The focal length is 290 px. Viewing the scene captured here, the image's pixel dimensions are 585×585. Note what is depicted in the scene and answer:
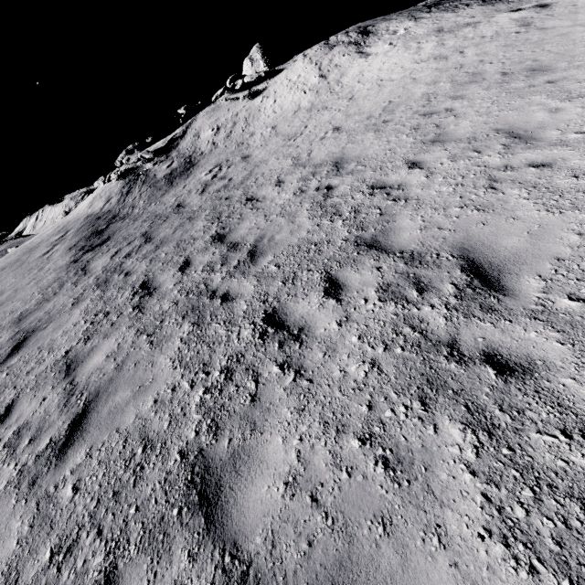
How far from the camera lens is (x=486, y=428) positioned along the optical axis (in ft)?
8.07

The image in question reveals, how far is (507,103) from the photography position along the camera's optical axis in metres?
7.11

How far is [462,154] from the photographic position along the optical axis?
20.2ft

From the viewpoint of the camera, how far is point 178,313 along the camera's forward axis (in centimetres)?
548

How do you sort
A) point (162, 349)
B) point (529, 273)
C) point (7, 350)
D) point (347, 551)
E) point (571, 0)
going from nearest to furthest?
point (347, 551) < point (529, 273) < point (162, 349) < point (7, 350) < point (571, 0)

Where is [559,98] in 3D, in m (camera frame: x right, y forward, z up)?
(5.78, 6.33, 4.20)

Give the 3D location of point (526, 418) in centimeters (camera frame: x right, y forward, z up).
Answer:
(193, 242, -104)

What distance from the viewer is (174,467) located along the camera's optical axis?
3.14m

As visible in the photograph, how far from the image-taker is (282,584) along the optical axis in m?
2.15

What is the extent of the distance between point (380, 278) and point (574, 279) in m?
2.10

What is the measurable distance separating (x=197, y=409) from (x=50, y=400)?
117 inches

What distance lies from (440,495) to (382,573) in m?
0.67

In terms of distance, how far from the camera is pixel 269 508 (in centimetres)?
255

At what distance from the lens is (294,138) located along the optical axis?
12.7 metres

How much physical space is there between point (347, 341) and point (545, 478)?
6.70ft

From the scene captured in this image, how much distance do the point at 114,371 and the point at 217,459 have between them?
2750 millimetres

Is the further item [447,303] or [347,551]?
[447,303]

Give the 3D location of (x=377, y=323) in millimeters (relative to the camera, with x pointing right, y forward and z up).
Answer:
(1070, 3703, -388)

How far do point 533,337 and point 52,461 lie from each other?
19.0ft

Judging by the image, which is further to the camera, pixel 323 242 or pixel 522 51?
pixel 522 51

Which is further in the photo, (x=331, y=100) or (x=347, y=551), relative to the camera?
(x=331, y=100)

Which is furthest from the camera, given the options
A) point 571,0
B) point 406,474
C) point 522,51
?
point 571,0

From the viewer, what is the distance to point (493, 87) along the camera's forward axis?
8.23 metres
